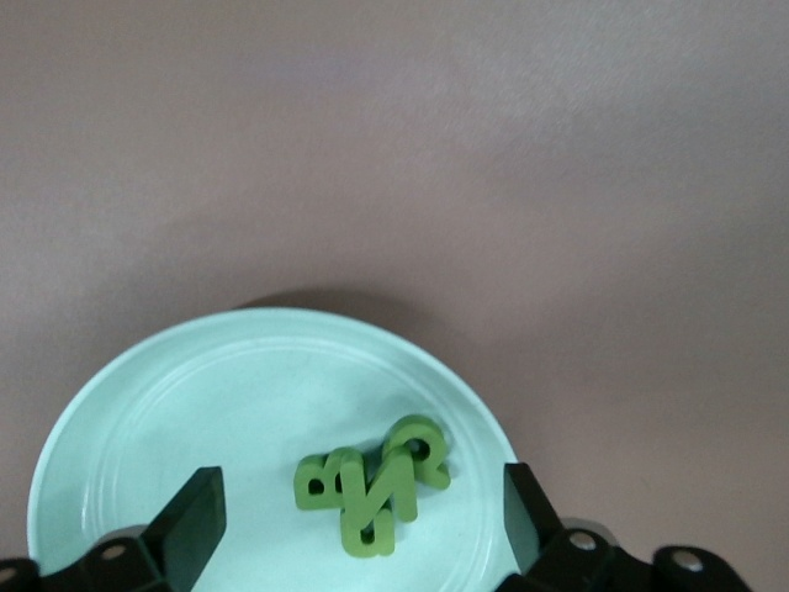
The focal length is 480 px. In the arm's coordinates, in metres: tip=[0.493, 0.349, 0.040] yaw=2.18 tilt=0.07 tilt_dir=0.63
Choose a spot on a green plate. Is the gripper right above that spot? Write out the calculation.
Green plate: at (248, 391)
Going straight down, the gripper lands at: (370, 417)
Gap right in the image ≈ -0.052 m
Gap up in the image ≈ 0.013 m
Image right, in the arm's axes = (cos(yaw), sin(yaw)) = (cos(2.18), sin(2.18)) = (-0.572, 0.820)
Image up, in the arm's axes = (-sin(yaw), cos(yaw)) = (-0.820, -0.572)
Move = gap right · image right + gap up · image up = -0.052 · (-0.572, 0.820) + 0.013 · (-0.820, -0.572) = (0.019, -0.050) m
Target = tip + move = (0.493, 0.349) + (0.019, -0.050) = (0.512, 0.299) m
Distance to move = √(0.019² + (-0.050)²) = 0.053 m
Lined up (within 0.02 m)? 0.053 ≥ 0.02, so no
